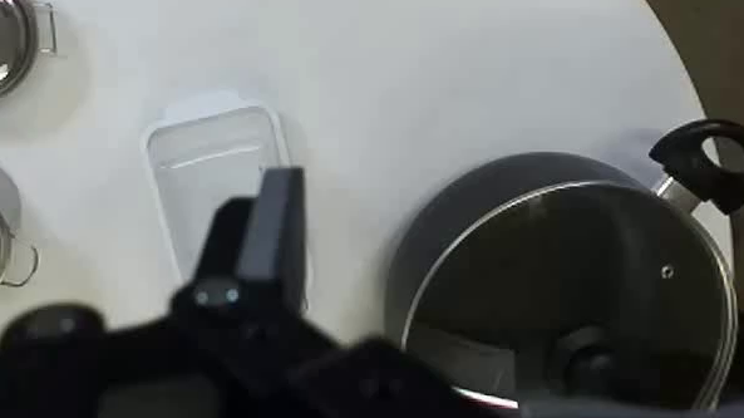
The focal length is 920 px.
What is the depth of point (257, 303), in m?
0.114
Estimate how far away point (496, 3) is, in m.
0.651
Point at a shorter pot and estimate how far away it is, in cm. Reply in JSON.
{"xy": [560, 290], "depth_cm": 63.0}
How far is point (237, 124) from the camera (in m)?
0.629
